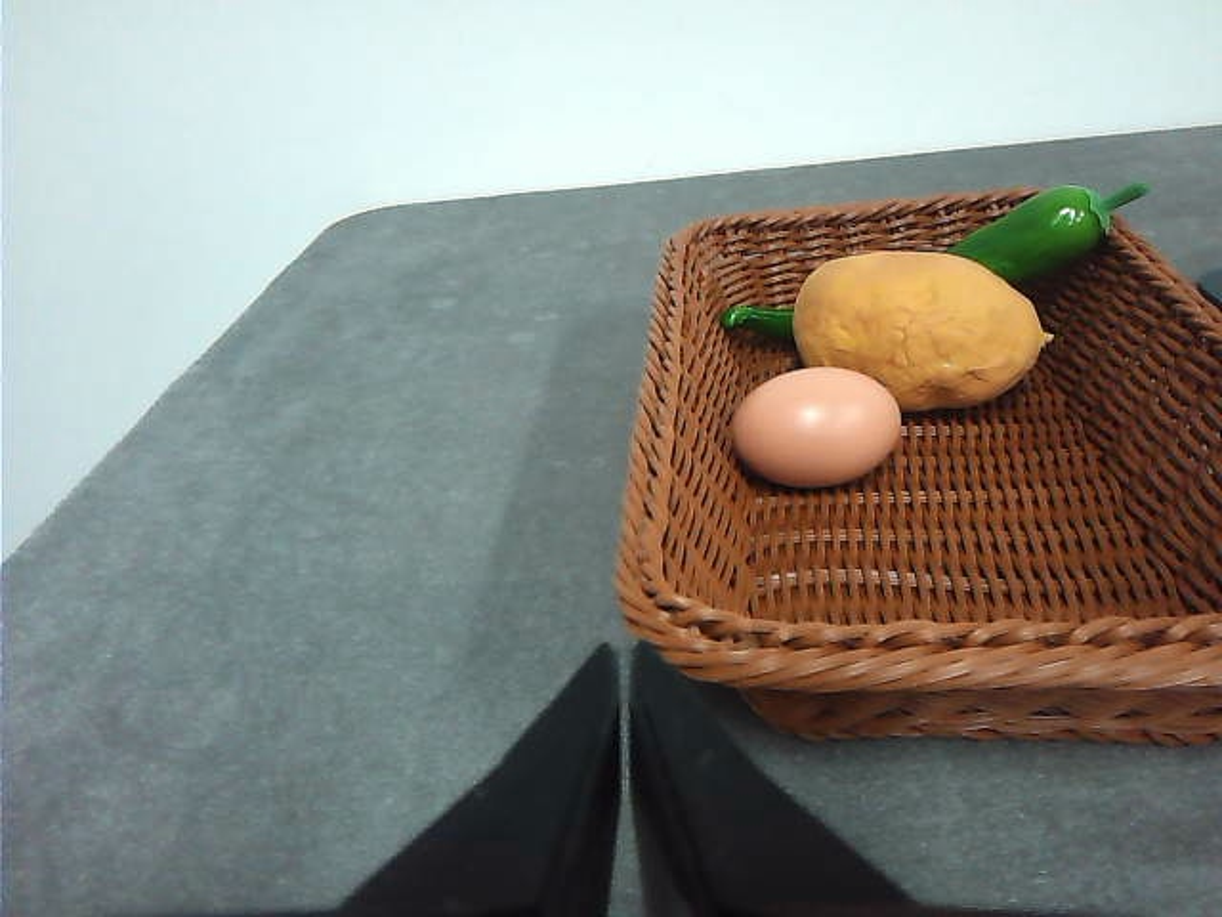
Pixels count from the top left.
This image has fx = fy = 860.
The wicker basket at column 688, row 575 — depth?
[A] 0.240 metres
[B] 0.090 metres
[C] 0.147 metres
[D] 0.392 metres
A
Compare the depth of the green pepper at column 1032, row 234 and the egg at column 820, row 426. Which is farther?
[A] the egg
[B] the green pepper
B
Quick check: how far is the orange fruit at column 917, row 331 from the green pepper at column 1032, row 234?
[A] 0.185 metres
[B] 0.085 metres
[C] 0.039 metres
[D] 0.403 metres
B
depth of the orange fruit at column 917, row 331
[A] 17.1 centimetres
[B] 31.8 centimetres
B
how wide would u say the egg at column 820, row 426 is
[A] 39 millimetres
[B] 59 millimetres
B
